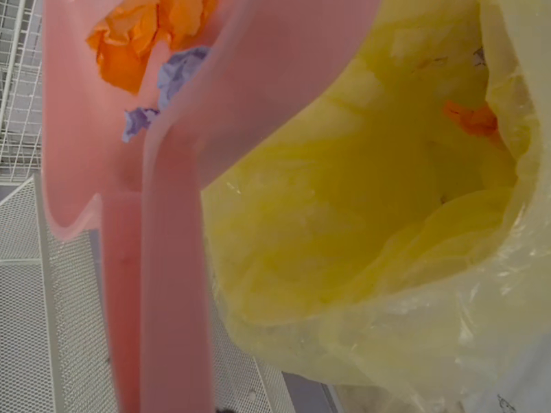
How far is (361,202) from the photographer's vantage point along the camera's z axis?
14.70 inches

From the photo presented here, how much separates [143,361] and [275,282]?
0.232m

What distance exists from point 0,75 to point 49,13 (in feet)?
1.035

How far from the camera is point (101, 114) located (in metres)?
0.179

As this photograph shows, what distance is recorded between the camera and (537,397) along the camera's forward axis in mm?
430

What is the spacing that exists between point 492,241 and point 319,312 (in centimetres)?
8.8

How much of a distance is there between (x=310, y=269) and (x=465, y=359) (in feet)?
0.463

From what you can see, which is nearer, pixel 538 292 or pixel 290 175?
pixel 538 292

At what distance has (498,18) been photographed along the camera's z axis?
0.592ft

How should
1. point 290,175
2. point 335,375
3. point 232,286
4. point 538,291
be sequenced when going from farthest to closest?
point 290,175 > point 232,286 > point 335,375 > point 538,291

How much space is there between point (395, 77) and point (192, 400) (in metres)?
0.342

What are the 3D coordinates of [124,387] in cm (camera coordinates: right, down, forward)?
(-2.5, 2.7, 7.3)

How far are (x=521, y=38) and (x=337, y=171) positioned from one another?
0.203 m

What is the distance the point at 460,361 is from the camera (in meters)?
0.184

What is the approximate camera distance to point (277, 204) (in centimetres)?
34.2

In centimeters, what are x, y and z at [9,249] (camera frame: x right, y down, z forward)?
(-25.2, 3.9, 40.1)

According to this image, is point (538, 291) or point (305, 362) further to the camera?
point (305, 362)

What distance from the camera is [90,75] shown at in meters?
0.188

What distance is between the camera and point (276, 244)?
0.323 meters

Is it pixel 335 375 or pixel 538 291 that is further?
pixel 335 375

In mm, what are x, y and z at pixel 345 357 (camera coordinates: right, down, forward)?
(28, 62, 220)

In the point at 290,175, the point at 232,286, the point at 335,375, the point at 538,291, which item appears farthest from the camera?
the point at 290,175

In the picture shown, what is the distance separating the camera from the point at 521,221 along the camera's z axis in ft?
0.551
